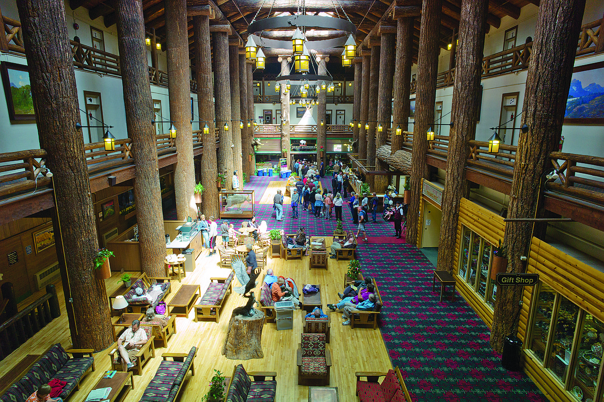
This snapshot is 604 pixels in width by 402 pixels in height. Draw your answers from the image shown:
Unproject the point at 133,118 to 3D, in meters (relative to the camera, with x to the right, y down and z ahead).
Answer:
(-4.62, -2.27, 9.15)

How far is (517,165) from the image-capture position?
627 cm

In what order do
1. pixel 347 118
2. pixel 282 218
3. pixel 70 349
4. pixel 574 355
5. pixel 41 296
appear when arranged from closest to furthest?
pixel 574 355, pixel 70 349, pixel 41 296, pixel 282 218, pixel 347 118

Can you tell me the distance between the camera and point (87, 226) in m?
6.65

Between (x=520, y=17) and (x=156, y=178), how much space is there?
43.4 feet

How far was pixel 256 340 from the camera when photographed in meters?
7.11

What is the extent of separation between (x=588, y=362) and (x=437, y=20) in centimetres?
1077

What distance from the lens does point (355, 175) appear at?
21.5 meters

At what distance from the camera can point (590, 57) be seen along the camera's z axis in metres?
7.95

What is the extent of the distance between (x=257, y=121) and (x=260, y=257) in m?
24.7

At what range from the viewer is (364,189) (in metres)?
16.8

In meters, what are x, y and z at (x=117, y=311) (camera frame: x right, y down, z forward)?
(-4.79, 2.88, 8.67)

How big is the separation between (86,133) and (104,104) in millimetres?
1457

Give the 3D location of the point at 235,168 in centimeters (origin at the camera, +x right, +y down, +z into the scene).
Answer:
(-406, -201, 2044)

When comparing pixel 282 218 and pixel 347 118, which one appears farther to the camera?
pixel 347 118

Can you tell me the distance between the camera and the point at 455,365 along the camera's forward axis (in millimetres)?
6602

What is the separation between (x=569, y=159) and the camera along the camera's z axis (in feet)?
17.7

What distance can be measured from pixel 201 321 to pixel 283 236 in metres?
4.69

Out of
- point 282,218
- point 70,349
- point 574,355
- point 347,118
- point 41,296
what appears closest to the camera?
point 574,355

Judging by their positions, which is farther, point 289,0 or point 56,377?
point 289,0

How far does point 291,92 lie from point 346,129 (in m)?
7.76

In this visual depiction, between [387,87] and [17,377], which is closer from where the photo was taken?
[17,377]

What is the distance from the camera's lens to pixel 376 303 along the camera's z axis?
800cm
